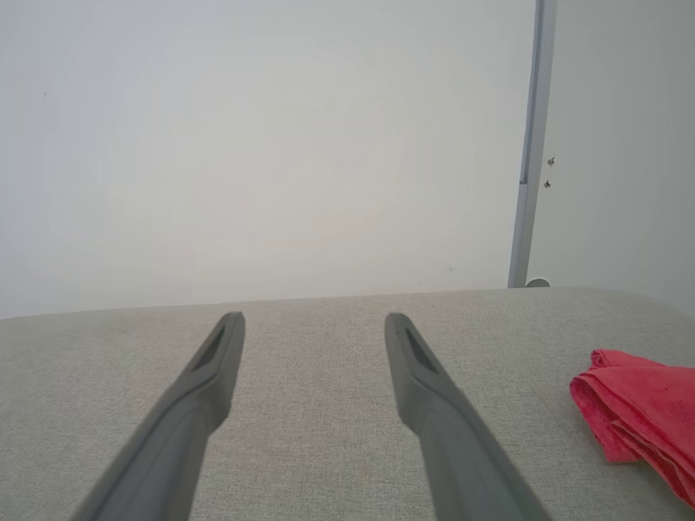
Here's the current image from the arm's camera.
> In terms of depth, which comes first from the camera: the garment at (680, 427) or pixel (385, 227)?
Pretty sure it's the garment at (680, 427).
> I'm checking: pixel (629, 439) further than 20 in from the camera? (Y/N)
N
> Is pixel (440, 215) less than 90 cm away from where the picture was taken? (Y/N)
Y
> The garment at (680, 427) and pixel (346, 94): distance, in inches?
Around 20.0 in.
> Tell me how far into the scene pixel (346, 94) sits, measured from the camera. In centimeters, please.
Roughly 53.5 cm.
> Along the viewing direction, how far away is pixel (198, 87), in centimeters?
I'd estimate 50.9 cm.
